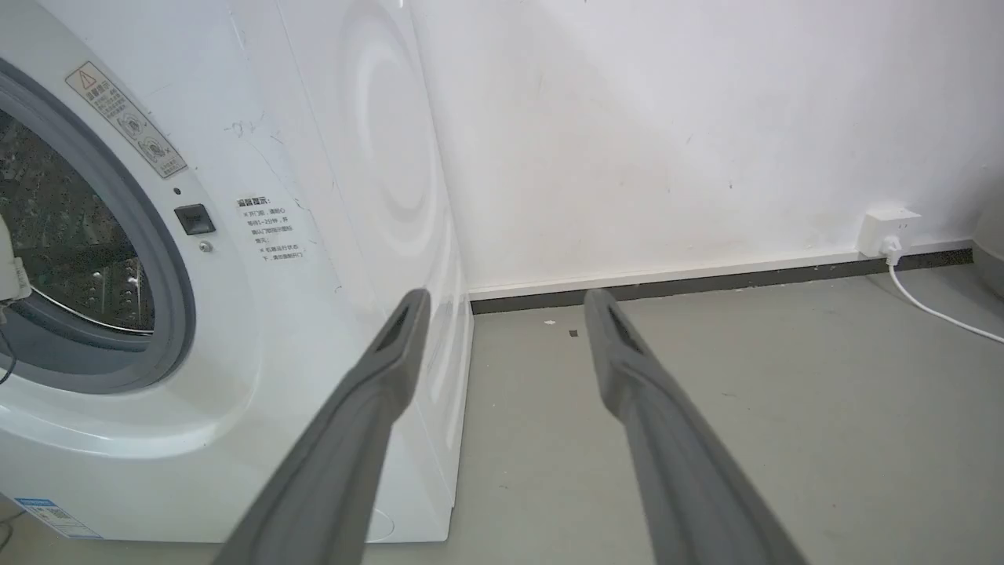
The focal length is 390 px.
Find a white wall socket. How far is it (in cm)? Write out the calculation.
Position in the image: (887, 222)
Opposite edges: (862, 224), (912, 241)
Size in the image = √((912 − 862)² + (241 − 224)²) = 53 px
True size ≈ 10.4 cm
Depth = focal length × true size / size in the image = 390 × 10.4 / 53 = 76.5 cm
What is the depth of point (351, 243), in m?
0.31
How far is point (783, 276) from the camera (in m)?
0.86
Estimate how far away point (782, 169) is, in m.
0.75
